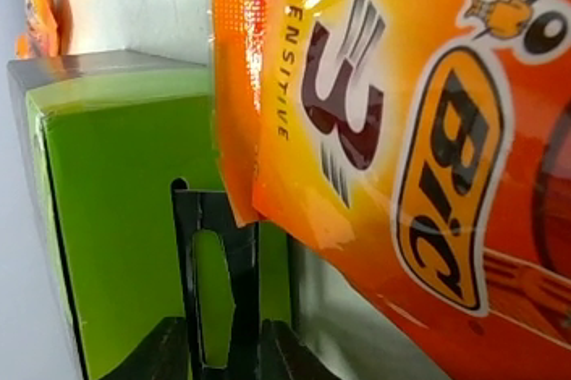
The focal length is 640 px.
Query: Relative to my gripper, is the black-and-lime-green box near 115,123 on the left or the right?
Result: left
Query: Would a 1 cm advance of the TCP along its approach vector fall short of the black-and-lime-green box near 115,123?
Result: yes
